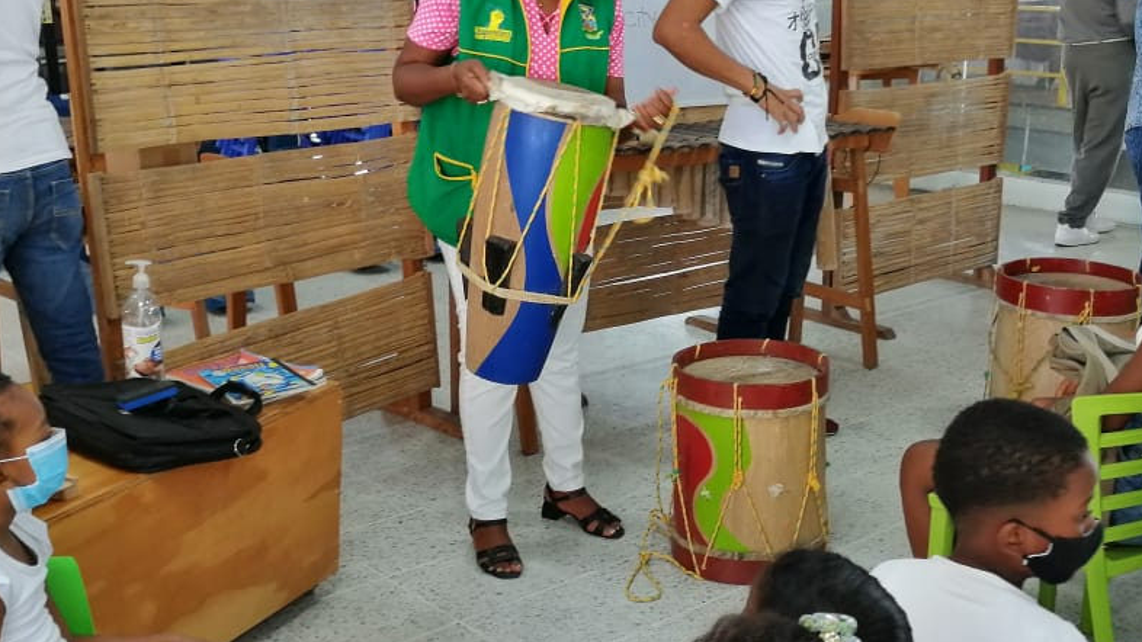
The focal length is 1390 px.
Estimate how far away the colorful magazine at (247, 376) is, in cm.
310.0
